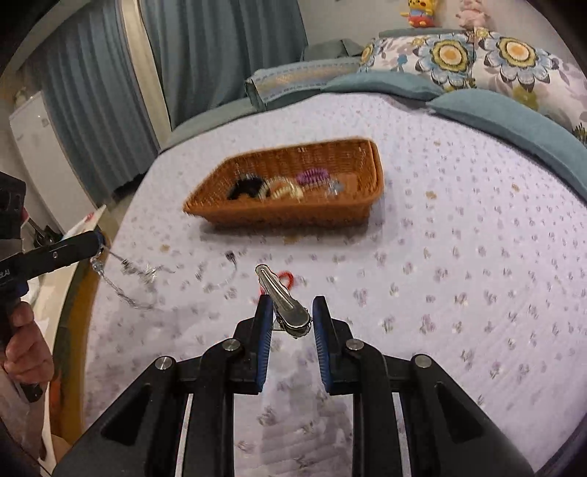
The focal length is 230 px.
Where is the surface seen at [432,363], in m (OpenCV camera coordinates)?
(0.051, 0.044, 0.062)

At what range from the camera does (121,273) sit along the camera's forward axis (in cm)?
31.2

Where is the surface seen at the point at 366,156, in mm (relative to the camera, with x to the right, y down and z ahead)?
(117, -138, 322)

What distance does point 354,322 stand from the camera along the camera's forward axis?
191 millimetres

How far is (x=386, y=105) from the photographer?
25.20 inches

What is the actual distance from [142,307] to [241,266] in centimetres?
15.6

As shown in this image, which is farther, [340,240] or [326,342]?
[340,240]

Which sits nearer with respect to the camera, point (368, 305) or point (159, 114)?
point (368, 305)

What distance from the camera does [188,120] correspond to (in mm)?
1712

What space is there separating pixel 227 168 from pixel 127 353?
0.362 metres

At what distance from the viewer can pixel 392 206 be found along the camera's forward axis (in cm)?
29.2

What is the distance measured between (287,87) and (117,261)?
1.121 meters

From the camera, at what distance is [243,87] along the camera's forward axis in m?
1.870

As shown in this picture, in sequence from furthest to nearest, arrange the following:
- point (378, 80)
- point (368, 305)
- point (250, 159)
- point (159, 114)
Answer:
point (159, 114) → point (378, 80) → point (250, 159) → point (368, 305)

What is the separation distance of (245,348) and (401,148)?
523 millimetres

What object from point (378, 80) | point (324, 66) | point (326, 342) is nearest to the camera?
point (326, 342)

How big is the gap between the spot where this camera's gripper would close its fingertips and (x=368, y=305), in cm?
10.2

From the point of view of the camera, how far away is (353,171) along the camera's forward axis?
0.363 metres

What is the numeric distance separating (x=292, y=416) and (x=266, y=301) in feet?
0.356

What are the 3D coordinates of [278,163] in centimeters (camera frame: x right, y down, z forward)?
(-2.6, -15.1, 40.0)

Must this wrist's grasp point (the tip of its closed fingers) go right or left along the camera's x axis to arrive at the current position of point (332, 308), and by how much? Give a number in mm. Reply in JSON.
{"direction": "right", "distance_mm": 38}

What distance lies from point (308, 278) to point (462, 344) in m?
0.174

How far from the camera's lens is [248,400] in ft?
0.501

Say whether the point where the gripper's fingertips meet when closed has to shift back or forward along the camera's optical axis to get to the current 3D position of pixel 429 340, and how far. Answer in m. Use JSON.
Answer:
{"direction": "forward", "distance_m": 0.025}

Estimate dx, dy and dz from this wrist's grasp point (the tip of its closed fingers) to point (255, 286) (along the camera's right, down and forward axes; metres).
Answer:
(-0.043, 0.012, 0.120)

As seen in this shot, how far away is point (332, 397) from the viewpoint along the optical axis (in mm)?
145

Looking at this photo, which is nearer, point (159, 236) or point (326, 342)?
point (326, 342)
